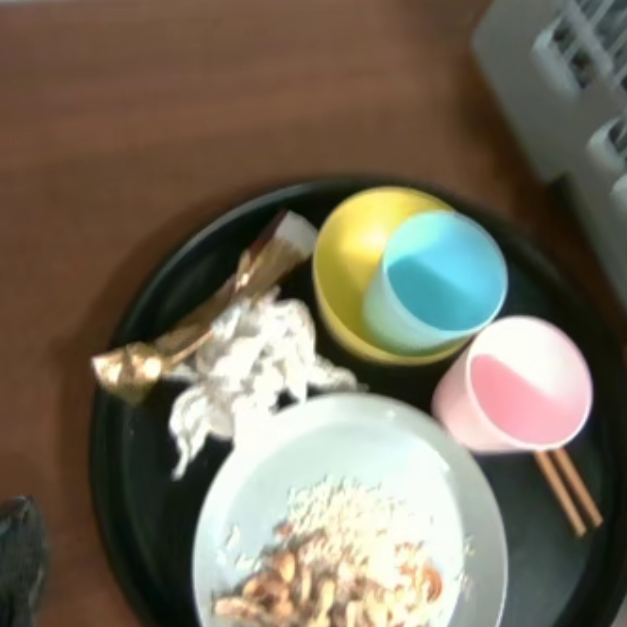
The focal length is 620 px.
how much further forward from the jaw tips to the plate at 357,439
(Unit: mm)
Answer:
Around 244 millimetres to go.
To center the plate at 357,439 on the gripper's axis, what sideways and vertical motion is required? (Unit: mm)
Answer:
Shift 6 millimetres to the right and 174 millimetres down.
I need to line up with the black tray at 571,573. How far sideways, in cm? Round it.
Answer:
Probably 15 centimetres to the right.
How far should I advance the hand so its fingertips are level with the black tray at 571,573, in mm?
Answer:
Roughly 212 millimetres.
